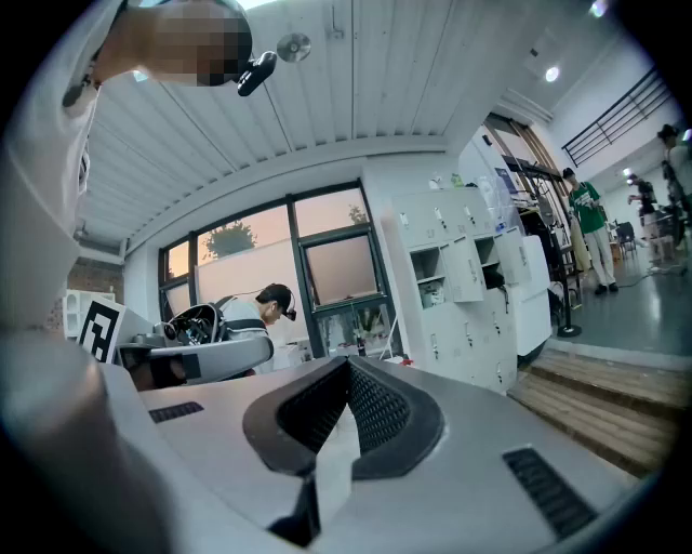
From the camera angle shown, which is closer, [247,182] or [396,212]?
[396,212]

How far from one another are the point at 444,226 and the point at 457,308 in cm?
62.0

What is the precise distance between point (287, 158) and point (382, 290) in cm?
188.0

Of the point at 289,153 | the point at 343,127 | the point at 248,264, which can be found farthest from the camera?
the point at 248,264

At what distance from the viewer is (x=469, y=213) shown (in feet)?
3.639

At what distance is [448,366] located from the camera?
0.988 m

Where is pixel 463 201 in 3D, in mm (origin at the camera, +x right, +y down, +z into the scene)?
(980, -623, 1123)

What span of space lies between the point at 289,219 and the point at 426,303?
1718 millimetres

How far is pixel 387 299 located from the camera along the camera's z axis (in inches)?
68.60

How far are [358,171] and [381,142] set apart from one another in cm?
45.3

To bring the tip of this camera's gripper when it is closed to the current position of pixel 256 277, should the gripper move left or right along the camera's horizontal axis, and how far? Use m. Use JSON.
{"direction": "left", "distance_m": 1.080}

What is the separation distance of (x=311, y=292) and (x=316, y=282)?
0.479 ft

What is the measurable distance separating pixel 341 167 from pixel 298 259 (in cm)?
118.5

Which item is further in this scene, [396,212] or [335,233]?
[335,233]

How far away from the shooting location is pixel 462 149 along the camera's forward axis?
5.002ft

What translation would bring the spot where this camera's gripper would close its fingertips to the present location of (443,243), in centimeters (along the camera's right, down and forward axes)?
(70.0, -28.2, 93.8)

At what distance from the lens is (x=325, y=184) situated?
6.325 ft

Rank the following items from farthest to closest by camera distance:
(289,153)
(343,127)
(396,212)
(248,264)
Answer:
1. (248,264)
2. (289,153)
3. (343,127)
4. (396,212)

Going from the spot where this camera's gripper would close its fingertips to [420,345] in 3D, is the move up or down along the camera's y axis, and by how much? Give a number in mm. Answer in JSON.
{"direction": "down", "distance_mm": 470}

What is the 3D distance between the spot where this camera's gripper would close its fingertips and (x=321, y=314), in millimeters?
1695

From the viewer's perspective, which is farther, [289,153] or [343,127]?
[289,153]

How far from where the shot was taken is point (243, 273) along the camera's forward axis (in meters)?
1.870

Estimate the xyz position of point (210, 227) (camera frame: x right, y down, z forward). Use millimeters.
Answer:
(-2008, -721, 1963)

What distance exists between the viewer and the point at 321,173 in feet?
5.721

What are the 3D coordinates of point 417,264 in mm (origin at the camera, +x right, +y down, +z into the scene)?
(688, -113, 1483)

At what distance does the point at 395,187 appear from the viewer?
1.644 meters

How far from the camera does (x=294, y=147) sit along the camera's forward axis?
1.537 meters
